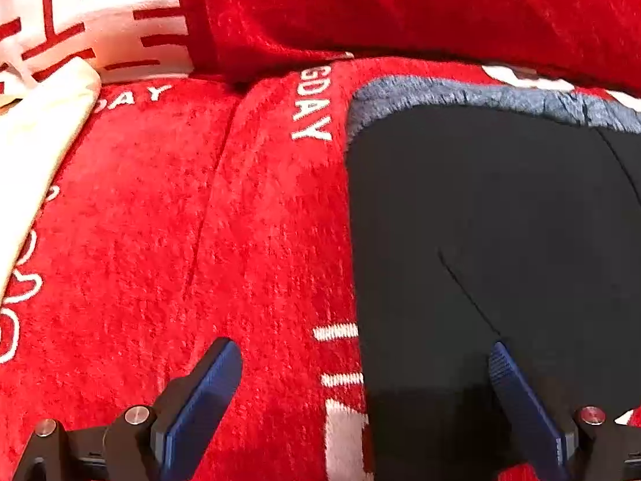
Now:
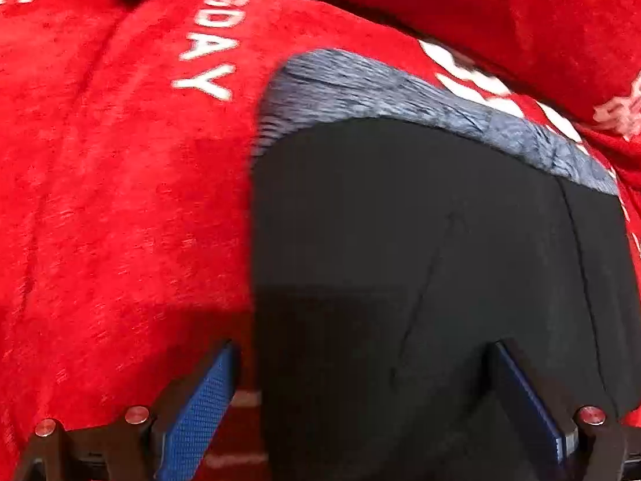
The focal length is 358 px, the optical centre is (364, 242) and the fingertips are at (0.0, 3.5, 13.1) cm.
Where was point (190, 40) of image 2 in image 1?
[295, 106]
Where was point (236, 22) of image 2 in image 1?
[326, 87]
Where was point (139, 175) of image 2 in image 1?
[273, 195]
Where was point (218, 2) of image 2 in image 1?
[309, 76]
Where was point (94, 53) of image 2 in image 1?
[223, 128]
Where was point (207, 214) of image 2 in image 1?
[324, 213]
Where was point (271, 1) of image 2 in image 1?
[349, 66]
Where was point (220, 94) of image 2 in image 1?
[325, 137]
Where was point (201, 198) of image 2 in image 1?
[320, 203]
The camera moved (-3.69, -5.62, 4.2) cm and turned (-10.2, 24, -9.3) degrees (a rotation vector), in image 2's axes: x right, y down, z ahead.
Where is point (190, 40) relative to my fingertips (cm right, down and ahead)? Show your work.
In image 1: (295, 106)
Lens distortion: too large to triangulate
Estimated depth ≈ 19.2 cm
Right of the camera ≈ -11.7 cm
Down from the camera ≈ -13.6 cm
From the fingertips = (right, down, depth) − fingertips = (-11.7, -13.6, 19.2) − (0.0, 3.5, 13.1) = (-11.7, -17.1, 6.1) cm
Would the fingertips close on that exact spot? no
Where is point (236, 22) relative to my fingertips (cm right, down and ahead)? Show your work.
In image 1: (326, 87)
Lens distortion: too large to triangulate
Estimated depth ≈ 21.3 cm
Right of the camera ≈ -9.3 cm
Down from the camera ≈ -16.0 cm
From the fingertips = (right, down, depth) − fingertips = (-9.3, -16.0, 21.3) − (0.0, 3.5, 13.1) = (-9.3, -19.5, 8.2) cm
Would the fingertips close on that exact spot? no
